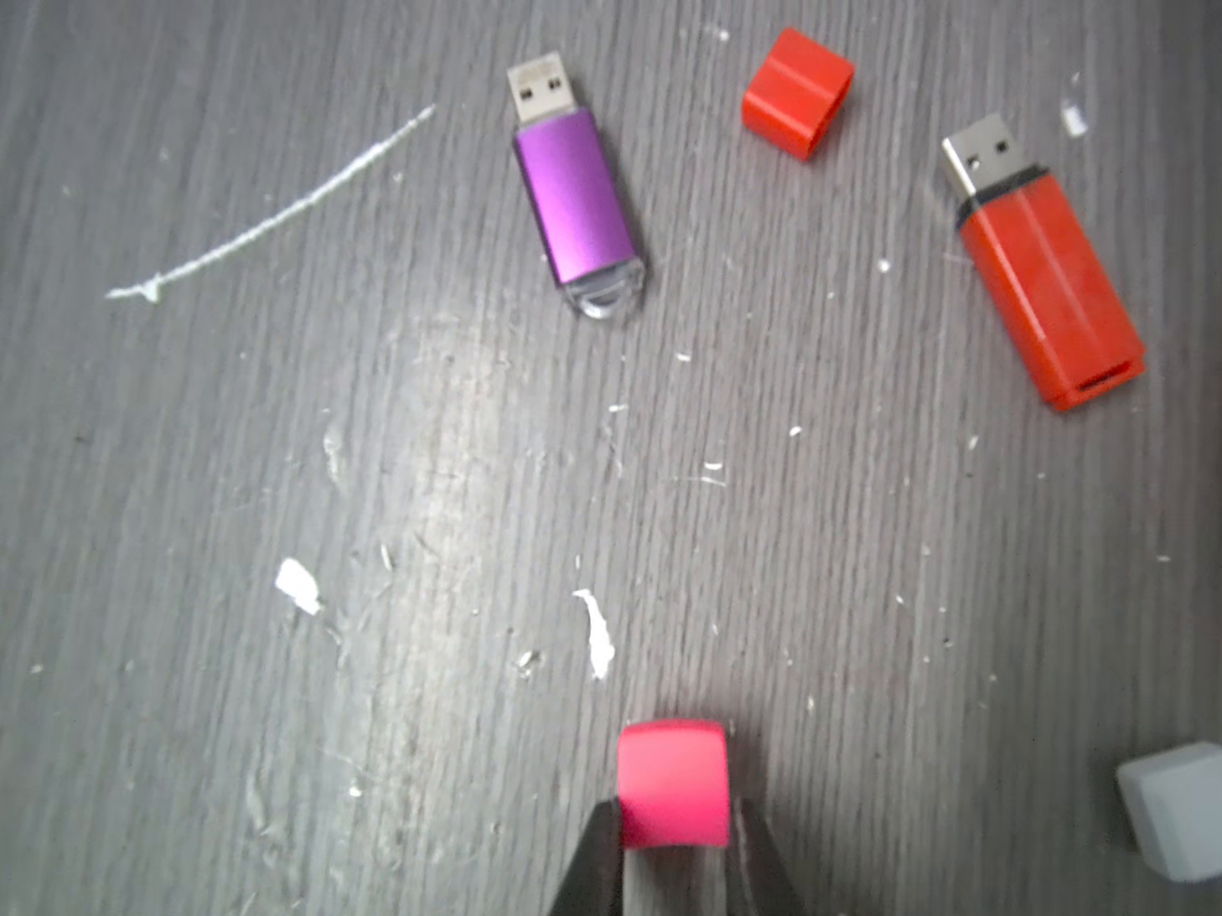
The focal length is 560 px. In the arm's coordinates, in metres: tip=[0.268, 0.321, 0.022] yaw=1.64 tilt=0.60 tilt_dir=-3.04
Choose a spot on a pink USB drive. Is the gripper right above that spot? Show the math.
Pink USB drive: at (596, 263)
Where the gripper would land: (685, 828)
Offset right in the image: about -0.018 m
Offset up in the image: about 0.093 m
Image right, in the arm's axes = (cos(yaw), sin(yaw)) = (cos(1.64), sin(1.64)) = (-0.069, 0.998)
Image up, in the arm's axes = (-sin(yaw), cos(yaw)) = (-0.998, -0.069)
Move = offset right * image right + offset up * image up = -0.018 * (-0.069, 0.998) + 0.093 * (-0.998, -0.069) = (-0.092, -0.024) m
Target = tip + move = (0.268, 0.321) + (-0.092, -0.024) = (0.176, 0.297) m
Length of the move = sqrt((-0.092)^2 + (-0.024)^2) = 0.095 m
Lined up (within 0.02 m)? 0.095 >= 0.02, so no
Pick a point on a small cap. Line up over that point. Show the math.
Small cap: at (803, 78)
Where the gripper would land: (685, 828)
Offset right in the image: about 0.022 m
Offset up in the image: about 0.128 m
Image right, in the arm's axes = (cos(yaw), sin(yaw)) = (cos(1.64), sin(1.64)) = (-0.069, 0.998)
Image up, in the arm's axes = (-sin(yaw), cos(yaw)) = (-0.998, -0.069)
Move = offset right * image right + offset up * image up = 0.022 * (-0.069, 0.998) + 0.128 * (-0.998, -0.069) = (-0.129, 0.013) m
Target = tip + move = (0.268, 0.321) + (-0.129, 0.013) = (0.139, 0.334) m
Length of the move = sqrt((-0.129)^2 + 0.013^2) = 0.130 m
Lined up before the move (within 0.02 m)? 0.130 >= 0.02, so no
